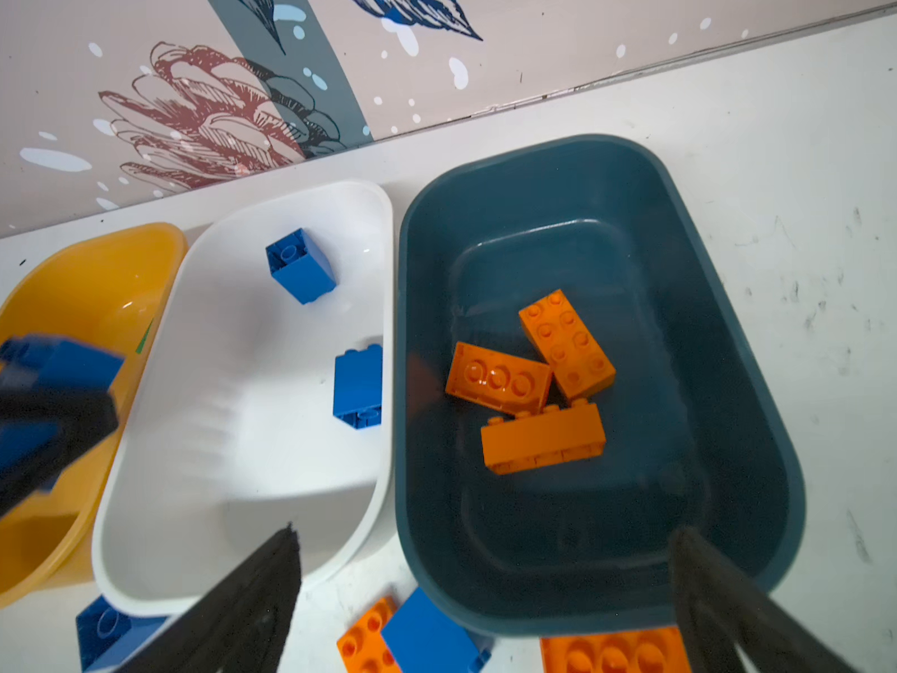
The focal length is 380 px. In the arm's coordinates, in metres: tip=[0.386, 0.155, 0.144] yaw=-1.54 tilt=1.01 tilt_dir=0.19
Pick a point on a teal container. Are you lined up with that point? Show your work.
Teal container: pixel (537, 550)
Spot straight below the gripper: (539, 554)
Offset right in the image ≈ -0.001 m
Offset up in the image ≈ 0.001 m
Image right, in the arm's axes = (cos(yaw), sin(yaw)) = (cos(-1.54), sin(-1.54)) = (0.031, -1.000)
Image up, in the arm's axes = (-sin(yaw), cos(yaw)) = (1.000, 0.031)
Move = offset right * image right + offset up * image up = -0.001 * (0.031, -1.000) + 0.001 * (1.000, 0.031) = (0.001, 0.001) m
Goal = tip + move = (0.386, 0.155) + (0.001, 0.001) = (0.387, 0.156) m
Distance to move = sqrt(0.001^2 + 0.001^2) = 0.001 m
Lined up (within 0.02 m)? 0.001 < 0.02, so yes
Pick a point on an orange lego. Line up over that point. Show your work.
Orange lego: pixel (552, 438)
Spot straight below the gripper: (539, 554)
Offset right in the image ≈ 0.014 m
Offset up in the image ≈ 0.049 m
Image right, in the arm's axes = (cos(yaw), sin(yaw)) = (cos(-1.54), sin(-1.54)) = (0.031, -1.000)
Image up, in the arm's axes = (-sin(yaw), cos(yaw)) = (1.000, 0.031)
Move = offset right * image right + offset up * image up = 0.014 * (0.031, -1.000) + 0.049 * (1.000, 0.031) = (0.049, -0.012) m
Goal = tip + move = (0.386, 0.155) + (0.049, -0.012) = (0.435, 0.143) m
Distance to move = sqrt(0.049^2 + (-0.012)^2) = 0.050 m
Lined up before moving (within 0.02 m)? 0.050 >= 0.02, so no
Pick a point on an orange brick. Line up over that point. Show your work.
Orange brick: pixel (552, 323)
Spot straight below the gripper: (539, 554)
Offset right in the image ≈ 0.020 m
Offset up in the image ≈ 0.118 m
Image right, in the arm's axes = (cos(yaw), sin(yaw)) = (cos(-1.54), sin(-1.54)) = (0.031, -1.000)
Image up, in the arm's axes = (-sin(yaw), cos(yaw)) = (1.000, 0.031)
Move = offset right * image right + offset up * image up = 0.020 * (0.031, -1.000) + 0.118 * (1.000, 0.031) = (0.119, -0.016) m
Goal = tip + move = (0.386, 0.155) + (0.119, -0.016) = (0.505, 0.139) m
Distance to move = sqrt(0.119^2 + (-0.016)^2) = 0.120 m
Lined up before moving (within 0.02 m)? 0.120 >= 0.02, so no
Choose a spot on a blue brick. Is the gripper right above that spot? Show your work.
Blue brick: pixel (298, 262)
Spot straight below the gripper: (539, 554)
Offset right in the image ≈ -0.159 m
Offset up in the image ≈ 0.178 m
Image right, in the arm's axes = (cos(yaw), sin(yaw)) = (cos(-1.54), sin(-1.54)) = (0.031, -1.000)
Image up, in the arm's axes = (-sin(yaw), cos(yaw)) = (1.000, 0.031)
Move = offset right * image right + offset up * image up = -0.159 * (0.031, -1.000) + 0.178 * (1.000, 0.031) = (0.173, 0.165) m
Goal = tip + move = (0.386, 0.155) + (0.173, 0.165) = (0.559, 0.320) m
Distance to move = sqrt(0.173^2 + 0.165^2) = 0.239 m
Lined up (within 0.02 m)? 0.239 >= 0.02, so no
